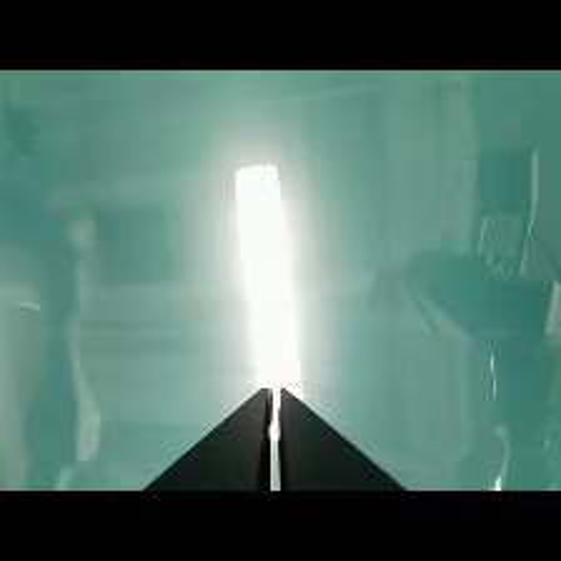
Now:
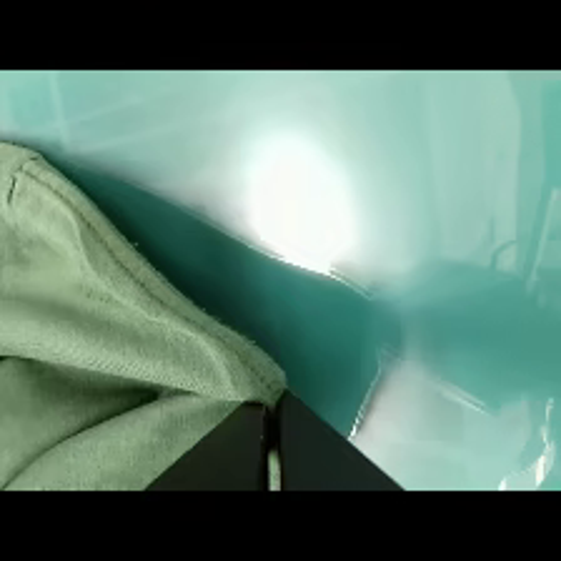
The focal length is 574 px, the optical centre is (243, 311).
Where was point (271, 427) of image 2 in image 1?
on the gripper
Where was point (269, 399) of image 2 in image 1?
on the gripper
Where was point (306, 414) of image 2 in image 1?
on the gripper
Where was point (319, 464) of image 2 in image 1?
on the gripper
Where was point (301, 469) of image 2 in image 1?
on the gripper
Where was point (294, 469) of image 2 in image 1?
on the gripper
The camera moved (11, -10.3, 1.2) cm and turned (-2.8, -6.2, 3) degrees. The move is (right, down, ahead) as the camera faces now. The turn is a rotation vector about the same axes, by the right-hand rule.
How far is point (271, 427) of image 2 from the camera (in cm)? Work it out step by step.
Match in image 1: it moves with the camera, so can't triangulate
Depth by eye: about 15.0 cm
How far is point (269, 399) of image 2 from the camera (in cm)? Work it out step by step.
Match in image 1: it moves with the camera, so can't triangulate
Depth by eye: about 15.4 cm
